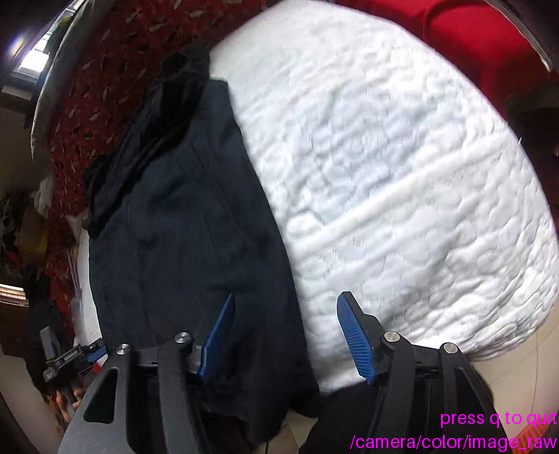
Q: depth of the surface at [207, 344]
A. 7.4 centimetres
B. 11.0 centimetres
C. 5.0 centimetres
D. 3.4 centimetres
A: A. 7.4 centimetres
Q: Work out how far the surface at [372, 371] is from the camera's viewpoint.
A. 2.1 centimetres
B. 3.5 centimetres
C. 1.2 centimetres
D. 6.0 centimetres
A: D. 6.0 centimetres
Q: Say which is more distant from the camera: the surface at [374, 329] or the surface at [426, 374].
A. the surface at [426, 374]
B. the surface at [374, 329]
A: B. the surface at [374, 329]
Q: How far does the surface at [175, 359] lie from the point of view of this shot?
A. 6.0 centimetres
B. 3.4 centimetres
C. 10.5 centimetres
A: A. 6.0 centimetres
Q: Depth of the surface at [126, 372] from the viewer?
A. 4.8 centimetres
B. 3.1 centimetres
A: A. 4.8 centimetres
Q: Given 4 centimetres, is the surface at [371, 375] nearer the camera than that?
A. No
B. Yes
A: A. No
